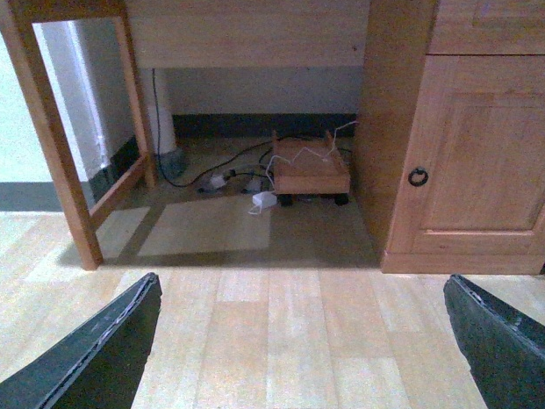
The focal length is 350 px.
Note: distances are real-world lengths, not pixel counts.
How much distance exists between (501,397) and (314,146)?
55.49 inches

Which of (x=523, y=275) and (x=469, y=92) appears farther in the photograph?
(x=523, y=275)

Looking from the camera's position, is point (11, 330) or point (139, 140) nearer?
point (11, 330)

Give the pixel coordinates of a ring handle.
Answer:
(418, 177)

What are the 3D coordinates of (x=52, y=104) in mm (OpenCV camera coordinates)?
(-467, -213, 734)

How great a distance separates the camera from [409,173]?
777 millimetres

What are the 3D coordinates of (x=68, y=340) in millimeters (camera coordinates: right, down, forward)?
(-42, 28, 70)

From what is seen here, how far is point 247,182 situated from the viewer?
1360mm

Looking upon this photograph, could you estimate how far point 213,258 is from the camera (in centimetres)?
96.8

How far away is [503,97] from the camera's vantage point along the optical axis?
2.277 feet

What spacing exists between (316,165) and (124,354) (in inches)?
49.15

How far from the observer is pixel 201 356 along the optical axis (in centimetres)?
70.1

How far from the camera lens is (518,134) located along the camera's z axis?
73.2 centimetres

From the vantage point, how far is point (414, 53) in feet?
2.363

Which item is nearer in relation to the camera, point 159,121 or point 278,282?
point 278,282

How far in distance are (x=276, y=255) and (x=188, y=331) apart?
32.5 centimetres

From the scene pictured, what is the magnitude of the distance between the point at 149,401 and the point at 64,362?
66.6 cm

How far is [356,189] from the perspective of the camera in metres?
1.154

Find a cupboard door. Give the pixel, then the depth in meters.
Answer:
[464,152], 0.752 meters
